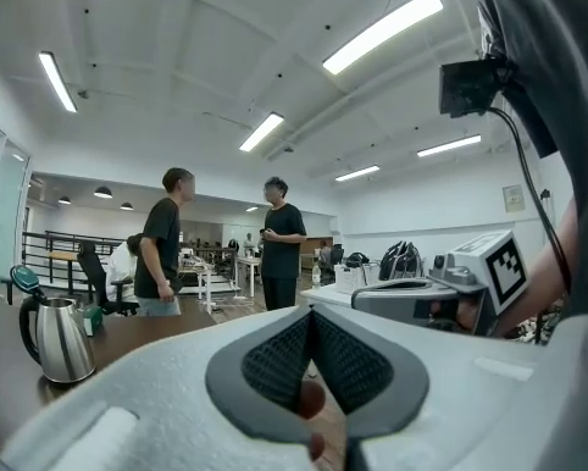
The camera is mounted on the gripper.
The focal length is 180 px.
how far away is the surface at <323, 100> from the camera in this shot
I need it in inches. I'd estimate 108.0 inches.
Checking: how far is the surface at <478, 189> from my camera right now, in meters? The surface at <478, 189> sits about 2.955 meters away.
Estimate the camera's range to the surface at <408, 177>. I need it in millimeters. Looks like 4215 millimeters.
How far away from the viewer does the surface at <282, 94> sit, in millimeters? Maybe 2704 millimeters.
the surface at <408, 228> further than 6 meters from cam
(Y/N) N
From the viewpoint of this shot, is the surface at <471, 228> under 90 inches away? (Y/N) N
